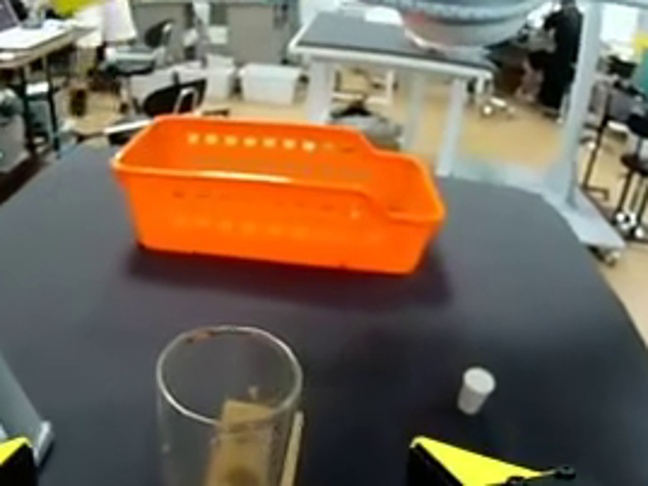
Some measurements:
- How much distance separates the camera from point 548,402 in centimeters?
- The distance from the camera to point 548,402 is 35.1cm.
- Does point 227,3 appear closer to the camera than point 550,386 in this picture?
- No
- How far away does point 528,465 sit from the point where this was shot in centimeters?
- Point 528,465 lies at roughly 29.9cm from the camera.
- Need depth of point 283,25 from the camera. I need it in centimeters.
- Point 283,25 sits 367.9cm from the camera.
- Which one is more distant from the lens: point 287,18 or point 386,441?
- Of point 287,18 and point 386,441, the one sitting further away is point 287,18.
- Judging from the image, how far is point 287,18 from point 227,3 in centimeters?
- The direct distance between point 287,18 and point 227,3 works out to 52.8cm.
